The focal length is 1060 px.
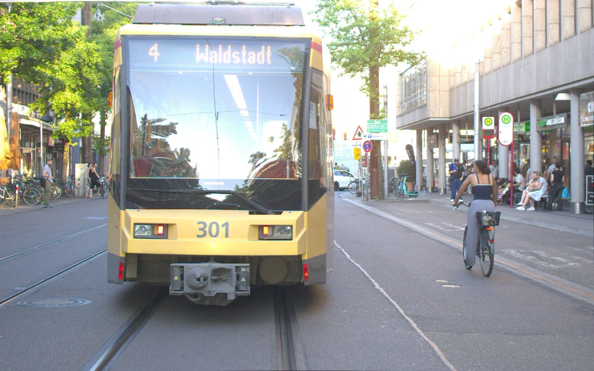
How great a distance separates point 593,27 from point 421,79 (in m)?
30.8

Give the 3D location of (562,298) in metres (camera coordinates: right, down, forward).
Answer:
(3.37, 1.46, 13.37)

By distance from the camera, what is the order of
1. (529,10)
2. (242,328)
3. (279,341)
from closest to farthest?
(279,341) < (242,328) < (529,10)

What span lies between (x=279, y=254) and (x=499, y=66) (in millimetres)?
35623

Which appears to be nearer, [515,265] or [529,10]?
[515,265]

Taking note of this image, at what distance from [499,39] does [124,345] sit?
37087mm

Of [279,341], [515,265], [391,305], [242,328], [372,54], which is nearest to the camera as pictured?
[279,341]

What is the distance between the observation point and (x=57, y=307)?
11699mm

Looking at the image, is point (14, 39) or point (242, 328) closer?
point (242, 328)

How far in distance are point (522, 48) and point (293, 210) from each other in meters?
30.5

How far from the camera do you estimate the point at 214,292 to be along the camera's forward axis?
31.6 ft

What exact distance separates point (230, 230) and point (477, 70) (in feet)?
128

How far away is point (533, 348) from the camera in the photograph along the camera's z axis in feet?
30.9

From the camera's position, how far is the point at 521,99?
39.4 m

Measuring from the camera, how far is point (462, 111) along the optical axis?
5189cm

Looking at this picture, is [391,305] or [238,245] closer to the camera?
[238,245]

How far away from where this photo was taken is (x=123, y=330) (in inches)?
397

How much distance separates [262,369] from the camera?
8.00m

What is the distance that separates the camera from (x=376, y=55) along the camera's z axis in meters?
49.4

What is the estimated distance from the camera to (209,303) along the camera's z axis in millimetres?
10084

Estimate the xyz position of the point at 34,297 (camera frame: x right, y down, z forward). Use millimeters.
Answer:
(-3127, 1376, 12714)

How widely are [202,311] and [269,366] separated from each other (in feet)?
6.44

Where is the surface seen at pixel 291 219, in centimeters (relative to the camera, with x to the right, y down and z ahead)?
(-4, 36, 1014)
